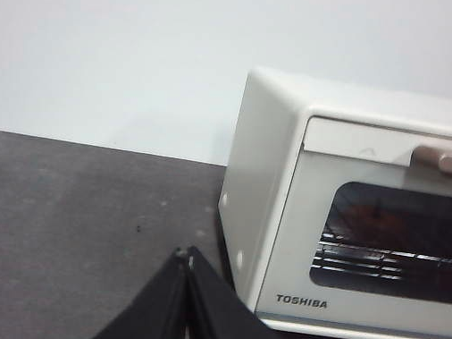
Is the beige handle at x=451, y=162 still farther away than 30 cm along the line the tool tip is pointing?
No.
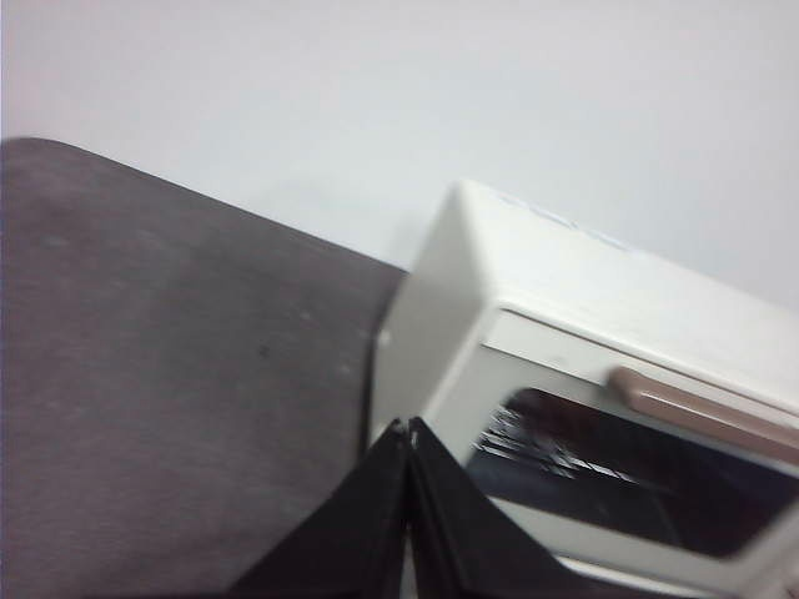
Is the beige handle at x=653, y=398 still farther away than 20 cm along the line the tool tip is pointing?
No.
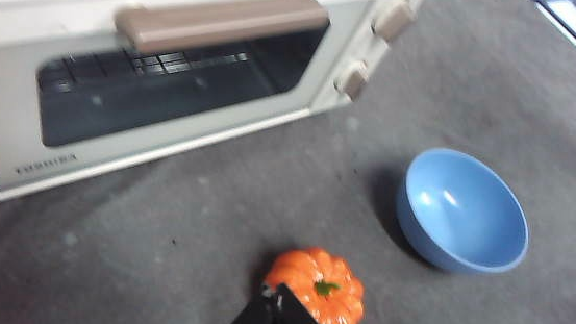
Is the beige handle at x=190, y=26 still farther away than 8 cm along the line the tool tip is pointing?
Yes.
